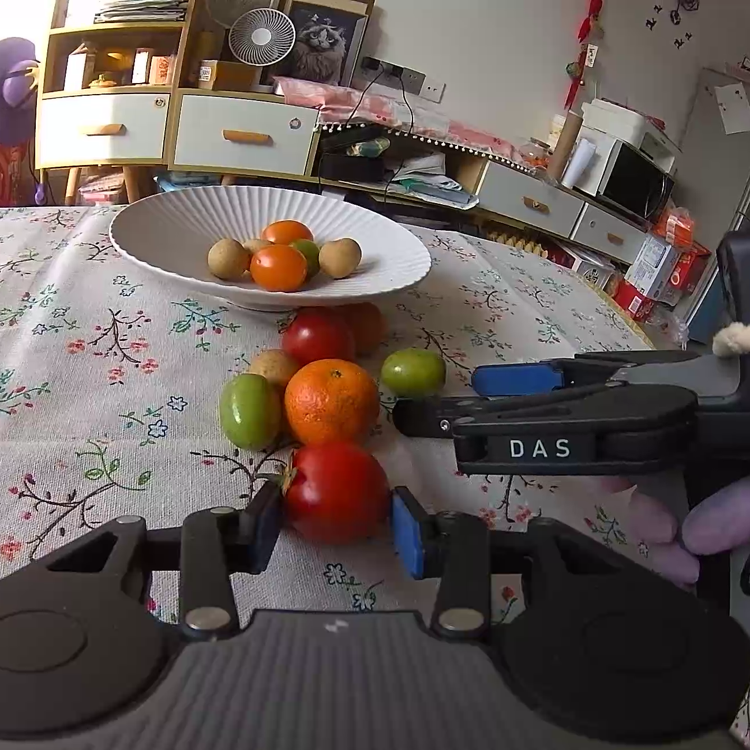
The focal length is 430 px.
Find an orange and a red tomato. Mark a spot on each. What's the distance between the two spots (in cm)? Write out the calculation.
Orange: pixel (330, 401), depth ≈ 17.2 cm
Red tomato: pixel (337, 491), depth ≈ 13.4 cm
Difference across the image ≈ 2.8 cm
Depth difference = 17.2 − 13.4 = 3.8 cm
Total distance = √(difference across the image² + depth difference²) = √(2.8² + 3.8²) = 4.7 cm
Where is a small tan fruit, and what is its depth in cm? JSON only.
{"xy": [274, 367], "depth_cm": 19.4}
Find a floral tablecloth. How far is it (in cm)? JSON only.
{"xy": [60, 345], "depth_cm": 19.5}
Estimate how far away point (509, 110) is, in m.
1.234
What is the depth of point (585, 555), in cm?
7.5
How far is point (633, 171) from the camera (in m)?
1.153
